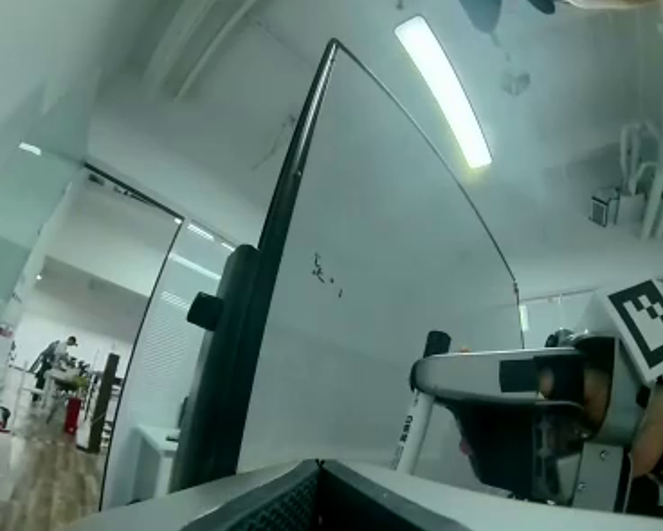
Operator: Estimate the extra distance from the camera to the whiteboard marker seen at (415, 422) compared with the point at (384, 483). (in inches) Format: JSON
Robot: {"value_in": 3.5}
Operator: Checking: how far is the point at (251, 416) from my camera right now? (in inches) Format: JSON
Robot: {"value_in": 6.9}
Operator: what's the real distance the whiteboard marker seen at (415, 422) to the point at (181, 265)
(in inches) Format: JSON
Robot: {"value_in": 87.9}
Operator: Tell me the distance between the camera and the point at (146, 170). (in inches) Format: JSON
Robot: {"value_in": 77.6}
